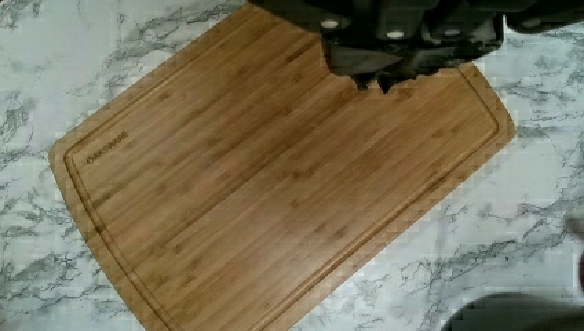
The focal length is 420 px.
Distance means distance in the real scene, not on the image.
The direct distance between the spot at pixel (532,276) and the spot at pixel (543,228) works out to 2 inches.
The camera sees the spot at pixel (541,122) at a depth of 18 inches.
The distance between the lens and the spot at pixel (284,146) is 17 inches.
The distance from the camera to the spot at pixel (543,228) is 17 inches.
